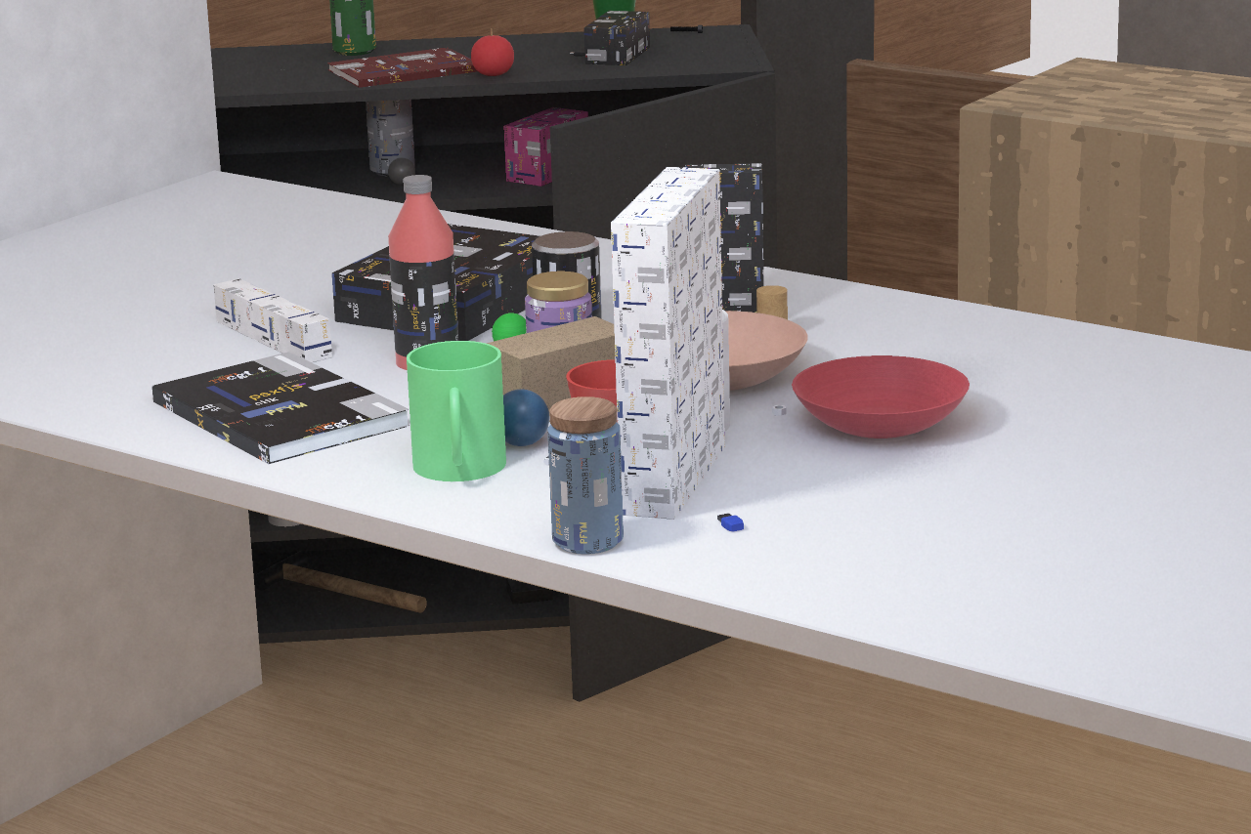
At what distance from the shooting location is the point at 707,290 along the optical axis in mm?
2667

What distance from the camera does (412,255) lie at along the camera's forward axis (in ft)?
9.77

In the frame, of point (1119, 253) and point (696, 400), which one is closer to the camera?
point (696, 400)

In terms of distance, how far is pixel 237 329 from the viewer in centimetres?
317.0

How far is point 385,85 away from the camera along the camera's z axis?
399.2cm

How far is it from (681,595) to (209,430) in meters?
0.64

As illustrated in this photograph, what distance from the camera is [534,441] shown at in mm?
2787

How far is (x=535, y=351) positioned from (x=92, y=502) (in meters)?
1.13

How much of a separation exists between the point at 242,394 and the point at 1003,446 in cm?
78.3

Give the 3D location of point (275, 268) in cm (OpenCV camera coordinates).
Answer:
(-42.2, -18.0, 340.0)

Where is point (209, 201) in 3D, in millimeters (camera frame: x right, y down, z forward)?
(-544, -282, 3691)

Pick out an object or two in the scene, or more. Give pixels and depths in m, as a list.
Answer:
- book (280, 407): 2.873 m
- USB stick (731, 521): 2.573 m

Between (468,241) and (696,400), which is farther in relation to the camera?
(468,241)

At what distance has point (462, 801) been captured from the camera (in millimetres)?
3752

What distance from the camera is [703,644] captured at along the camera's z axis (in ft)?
13.69

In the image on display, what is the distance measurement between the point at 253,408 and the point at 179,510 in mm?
1067

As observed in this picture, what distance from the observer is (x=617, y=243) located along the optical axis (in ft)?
8.29

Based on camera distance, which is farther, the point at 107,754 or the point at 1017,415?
the point at 107,754
